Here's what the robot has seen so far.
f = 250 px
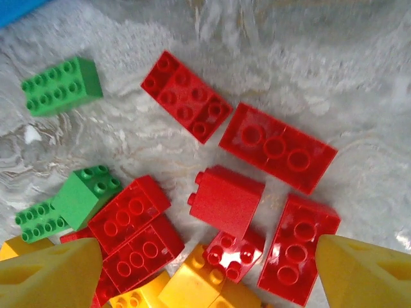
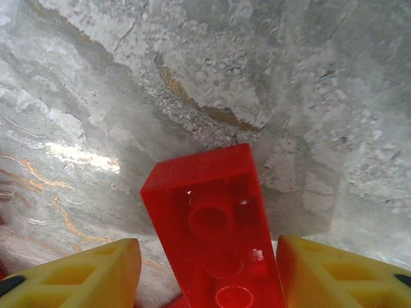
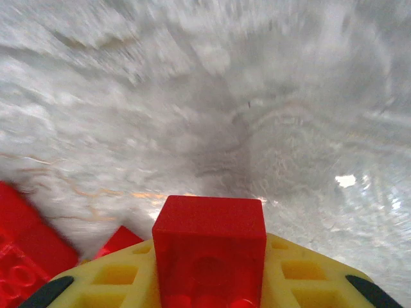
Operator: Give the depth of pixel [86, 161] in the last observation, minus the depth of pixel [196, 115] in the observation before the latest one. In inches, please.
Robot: 1.8 in
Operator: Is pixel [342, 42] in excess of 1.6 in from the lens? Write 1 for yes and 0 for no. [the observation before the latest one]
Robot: 1
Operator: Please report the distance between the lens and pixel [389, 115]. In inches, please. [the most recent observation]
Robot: around 3.9 in
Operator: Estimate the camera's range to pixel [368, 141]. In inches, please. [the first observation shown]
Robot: around 6.1 in
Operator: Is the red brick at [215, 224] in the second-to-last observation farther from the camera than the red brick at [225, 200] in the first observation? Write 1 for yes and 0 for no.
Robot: 0
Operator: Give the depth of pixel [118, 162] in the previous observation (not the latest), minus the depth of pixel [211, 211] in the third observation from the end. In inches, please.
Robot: -2.7 in
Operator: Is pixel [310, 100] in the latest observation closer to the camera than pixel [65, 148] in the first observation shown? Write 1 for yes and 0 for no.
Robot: 1
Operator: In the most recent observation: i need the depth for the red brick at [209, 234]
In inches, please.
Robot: around 2.6 in
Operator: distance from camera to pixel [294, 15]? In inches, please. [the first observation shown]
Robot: around 6.3 in
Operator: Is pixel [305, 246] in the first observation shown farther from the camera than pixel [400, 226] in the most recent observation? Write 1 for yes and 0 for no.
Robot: 1
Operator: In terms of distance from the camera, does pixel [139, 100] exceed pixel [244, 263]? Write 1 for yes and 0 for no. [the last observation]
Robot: 1
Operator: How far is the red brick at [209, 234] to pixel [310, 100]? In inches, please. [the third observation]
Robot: around 2.7 in
